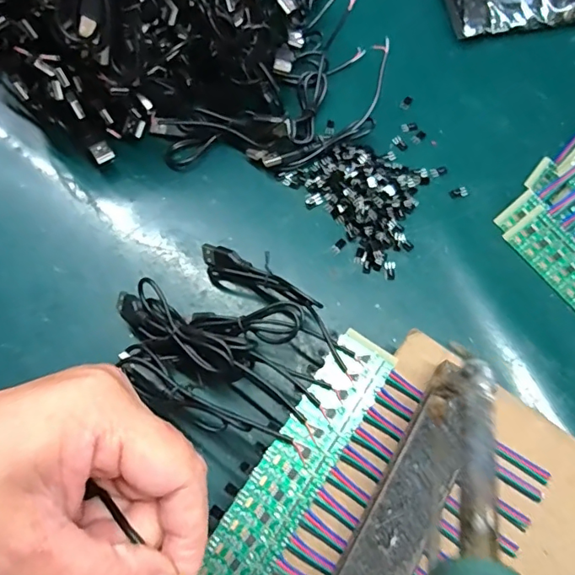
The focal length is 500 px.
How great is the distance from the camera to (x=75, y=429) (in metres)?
0.163

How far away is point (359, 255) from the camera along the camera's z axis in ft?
1.116

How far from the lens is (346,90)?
1.278 feet

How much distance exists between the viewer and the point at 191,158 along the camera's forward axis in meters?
0.366

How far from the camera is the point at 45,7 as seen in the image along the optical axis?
0.281 m

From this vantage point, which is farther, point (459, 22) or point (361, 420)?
point (459, 22)

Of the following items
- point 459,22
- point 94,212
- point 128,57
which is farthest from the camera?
point 459,22

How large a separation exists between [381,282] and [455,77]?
19.2 cm

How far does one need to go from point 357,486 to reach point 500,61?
1.147ft

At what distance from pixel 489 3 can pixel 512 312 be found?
0.261 m

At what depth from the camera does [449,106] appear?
386 millimetres

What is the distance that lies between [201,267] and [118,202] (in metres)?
0.080

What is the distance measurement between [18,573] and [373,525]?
0.150 meters

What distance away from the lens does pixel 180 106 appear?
363mm

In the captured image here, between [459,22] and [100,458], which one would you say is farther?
[459,22]

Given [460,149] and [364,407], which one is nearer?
[364,407]

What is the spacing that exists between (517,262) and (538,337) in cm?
5.3

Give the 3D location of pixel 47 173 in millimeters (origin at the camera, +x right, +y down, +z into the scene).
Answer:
(-173, -83, 363)

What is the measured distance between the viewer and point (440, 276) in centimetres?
33.8

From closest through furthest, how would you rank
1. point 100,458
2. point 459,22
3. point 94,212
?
1. point 100,458
2. point 94,212
3. point 459,22

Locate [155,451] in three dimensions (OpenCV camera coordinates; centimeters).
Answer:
(-4.4, 5.5, 17.2)

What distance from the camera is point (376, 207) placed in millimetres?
347

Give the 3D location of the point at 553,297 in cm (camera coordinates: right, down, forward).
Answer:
(17.7, 0.6, 32.8)
